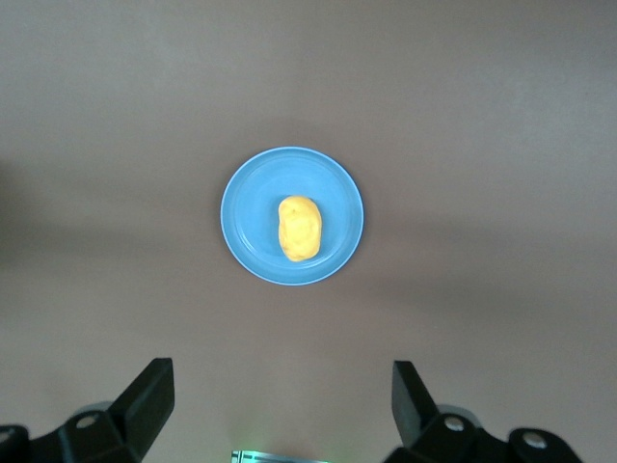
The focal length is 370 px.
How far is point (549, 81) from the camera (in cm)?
48.8
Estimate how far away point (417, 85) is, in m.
0.49
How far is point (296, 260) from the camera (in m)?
0.52
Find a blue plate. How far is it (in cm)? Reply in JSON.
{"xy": [281, 173], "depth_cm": 52.1}
